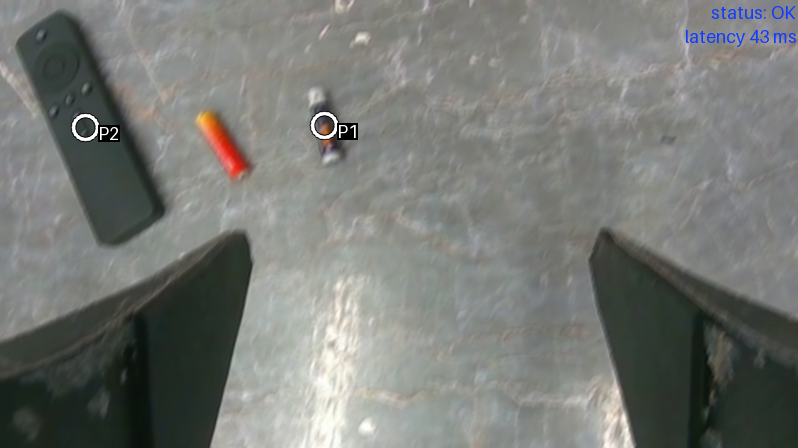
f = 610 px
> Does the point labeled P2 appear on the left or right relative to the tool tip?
From what I can see, left.
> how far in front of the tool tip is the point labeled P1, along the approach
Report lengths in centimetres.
Approx. 14.4 cm.
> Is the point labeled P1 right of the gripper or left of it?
I'd say left.
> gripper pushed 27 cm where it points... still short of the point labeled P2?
no
